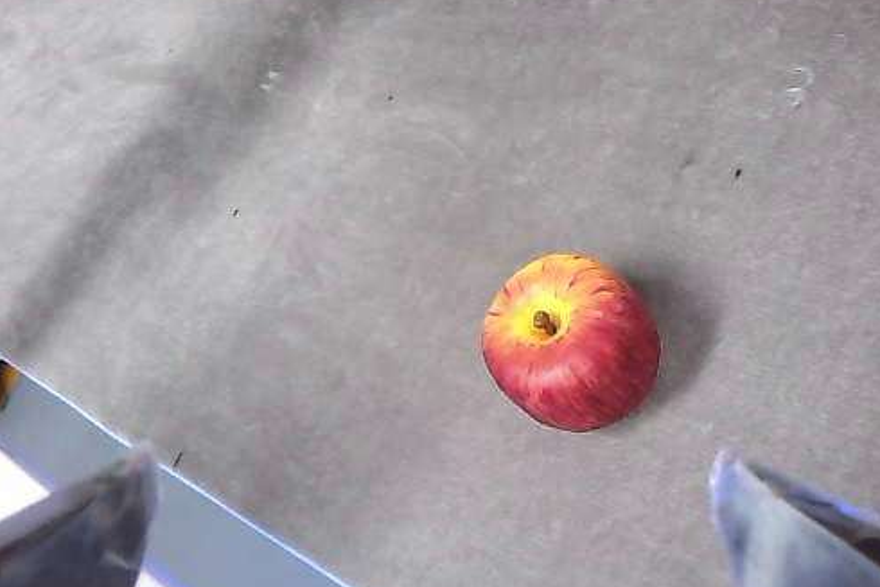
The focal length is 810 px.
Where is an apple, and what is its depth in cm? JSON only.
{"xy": [572, 343], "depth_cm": 31.7}
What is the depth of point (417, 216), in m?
0.46
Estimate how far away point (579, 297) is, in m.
0.32
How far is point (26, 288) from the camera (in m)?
0.58
